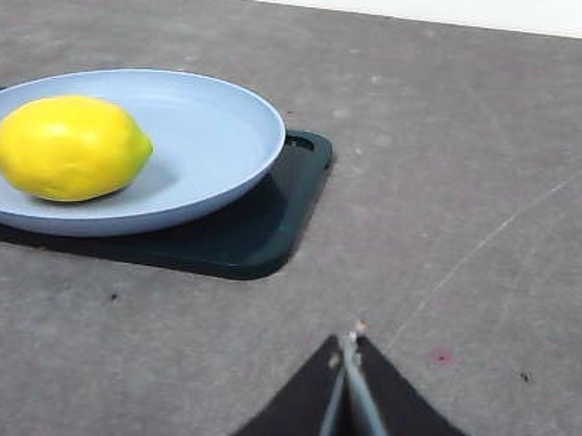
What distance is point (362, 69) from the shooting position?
61.0 cm

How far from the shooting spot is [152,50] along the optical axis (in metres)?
0.63

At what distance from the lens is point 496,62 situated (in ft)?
2.10

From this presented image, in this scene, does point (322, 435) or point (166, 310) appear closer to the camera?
point (322, 435)

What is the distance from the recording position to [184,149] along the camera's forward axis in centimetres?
44.3

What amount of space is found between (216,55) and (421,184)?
277 millimetres

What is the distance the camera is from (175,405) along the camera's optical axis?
276 mm

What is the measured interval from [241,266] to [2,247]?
128mm

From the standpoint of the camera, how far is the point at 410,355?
0.988 ft

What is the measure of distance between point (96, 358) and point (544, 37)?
60.9 cm

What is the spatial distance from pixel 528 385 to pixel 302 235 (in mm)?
152

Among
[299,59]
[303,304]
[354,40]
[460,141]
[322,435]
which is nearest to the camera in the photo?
[322,435]

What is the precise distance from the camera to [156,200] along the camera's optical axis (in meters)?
0.39

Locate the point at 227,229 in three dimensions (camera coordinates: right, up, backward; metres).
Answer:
(-0.036, -0.007, -0.376)

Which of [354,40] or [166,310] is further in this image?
[354,40]

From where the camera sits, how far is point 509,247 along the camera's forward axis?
0.38 metres

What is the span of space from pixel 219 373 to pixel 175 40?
0.44 m

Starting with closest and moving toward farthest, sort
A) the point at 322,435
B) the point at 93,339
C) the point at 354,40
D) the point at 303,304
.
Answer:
the point at 322,435, the point at 93,339, the point at 303,304, the point at 354,40

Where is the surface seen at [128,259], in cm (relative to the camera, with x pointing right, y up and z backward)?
(-8.5, -2.2, -35.7)

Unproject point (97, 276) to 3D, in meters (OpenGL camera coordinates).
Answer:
(-0.098, -0.030, -0.347)

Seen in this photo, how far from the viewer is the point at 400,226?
0.39 meters

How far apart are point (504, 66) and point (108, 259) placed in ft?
1.44

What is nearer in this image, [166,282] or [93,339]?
[93,339]
